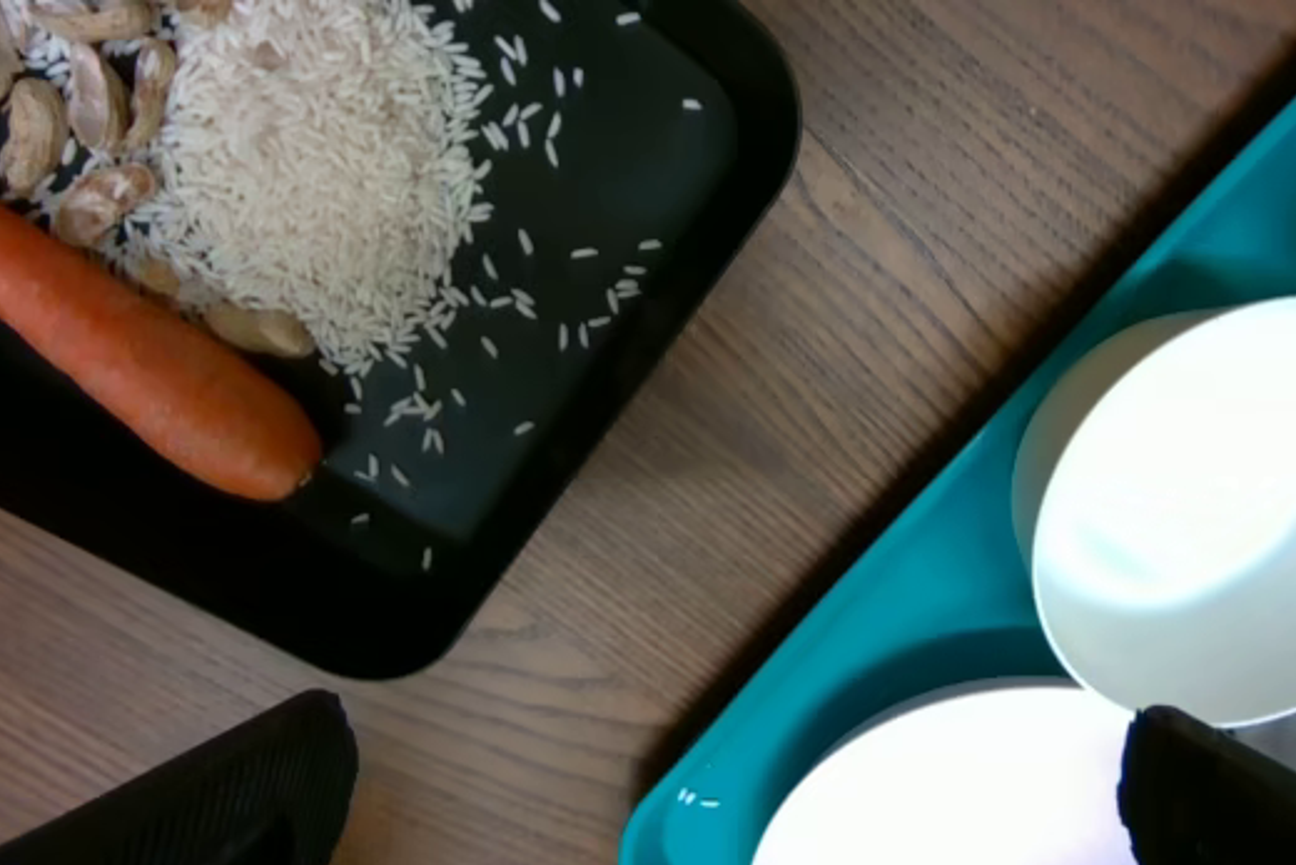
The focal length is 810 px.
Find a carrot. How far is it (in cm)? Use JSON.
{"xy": [198, 402], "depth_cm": 19.7}
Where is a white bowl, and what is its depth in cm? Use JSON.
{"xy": [1262, 514], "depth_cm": 24.9}
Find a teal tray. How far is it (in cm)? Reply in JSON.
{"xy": [923, 621], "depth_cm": 26.2}
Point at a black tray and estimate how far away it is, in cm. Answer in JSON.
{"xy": [315, 582], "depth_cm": 22.8}
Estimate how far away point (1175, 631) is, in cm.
25.2
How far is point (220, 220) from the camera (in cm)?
20.2
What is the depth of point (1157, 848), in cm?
8.8
